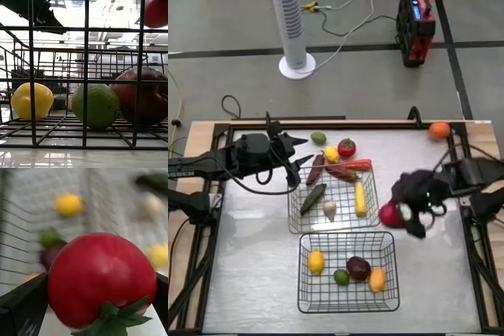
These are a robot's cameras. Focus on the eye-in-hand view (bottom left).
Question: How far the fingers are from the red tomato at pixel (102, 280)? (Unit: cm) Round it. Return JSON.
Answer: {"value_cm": 4}

